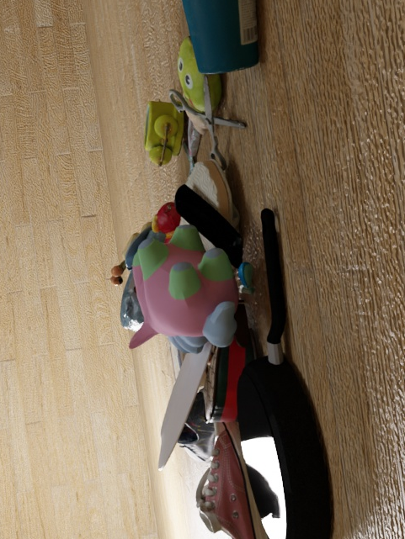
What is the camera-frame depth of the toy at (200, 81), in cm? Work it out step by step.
Edges: (183, 38), (205, 112)
Actual size across the line of sight: about 9.2 cm
Size in the image = sqrt((205 - 183)^2 + (112 - 38)^2) = 77 px
Focal length: about 770 px
Depth = focal length * actual size / size in the image = 770 * 9.2 / 77 = 92.0 cm
